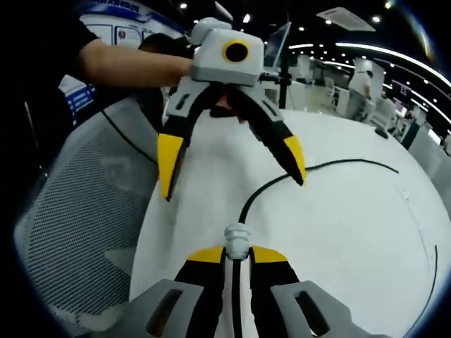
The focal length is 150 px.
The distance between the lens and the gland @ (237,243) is 10.9 cm.
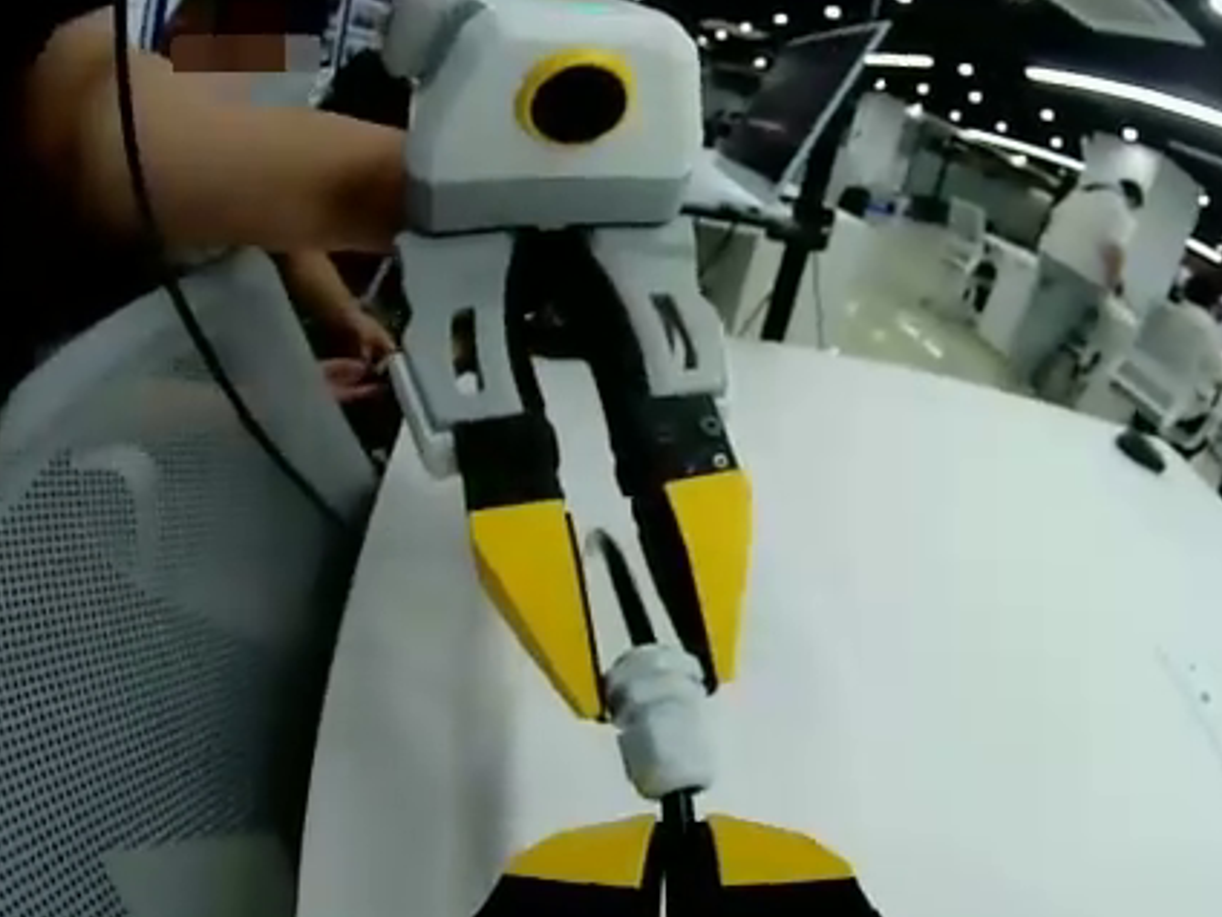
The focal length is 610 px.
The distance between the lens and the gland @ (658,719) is 11.6 cm.
